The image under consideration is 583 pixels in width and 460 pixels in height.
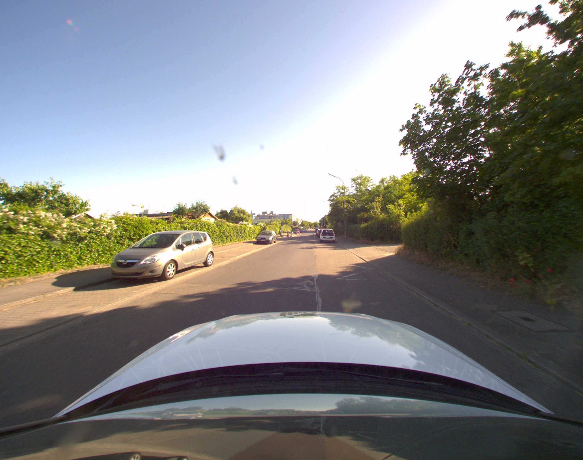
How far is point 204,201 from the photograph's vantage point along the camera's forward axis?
60.8 feet

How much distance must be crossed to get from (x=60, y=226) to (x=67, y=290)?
3.56 m

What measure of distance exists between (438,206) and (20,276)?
13.4 meters

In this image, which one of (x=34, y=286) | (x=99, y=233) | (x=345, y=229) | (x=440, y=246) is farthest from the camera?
(x=345, y=229)

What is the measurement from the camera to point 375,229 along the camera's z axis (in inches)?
779

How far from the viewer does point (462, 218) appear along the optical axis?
303 inches

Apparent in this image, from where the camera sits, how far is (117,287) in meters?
6.03

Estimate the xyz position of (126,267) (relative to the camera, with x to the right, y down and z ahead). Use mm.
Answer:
(-4853, 1100, 6621)

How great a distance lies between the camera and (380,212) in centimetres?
2405

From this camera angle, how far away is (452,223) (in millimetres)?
7717

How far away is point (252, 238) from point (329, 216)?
16.8m

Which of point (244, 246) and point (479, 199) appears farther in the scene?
point (244, 246)

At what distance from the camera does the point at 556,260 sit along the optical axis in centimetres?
409

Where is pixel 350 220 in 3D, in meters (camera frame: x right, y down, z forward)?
(7.63, -1.27, 28.74)

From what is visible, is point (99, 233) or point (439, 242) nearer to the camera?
point (439, 242)

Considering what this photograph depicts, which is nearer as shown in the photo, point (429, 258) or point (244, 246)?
point (429, 258)

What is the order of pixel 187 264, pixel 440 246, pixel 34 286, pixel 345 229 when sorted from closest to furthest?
pixel 34 286 → pixel 440 246 → pixel 187 264 → pixel 345 229

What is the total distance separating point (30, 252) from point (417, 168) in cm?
1258

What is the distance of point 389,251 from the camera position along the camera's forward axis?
1372 centimetres

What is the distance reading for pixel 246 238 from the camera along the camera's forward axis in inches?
1083

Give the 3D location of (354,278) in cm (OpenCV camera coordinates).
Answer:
(188, 144, 665)

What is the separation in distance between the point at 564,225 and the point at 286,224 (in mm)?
72108

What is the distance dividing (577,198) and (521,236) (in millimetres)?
1081
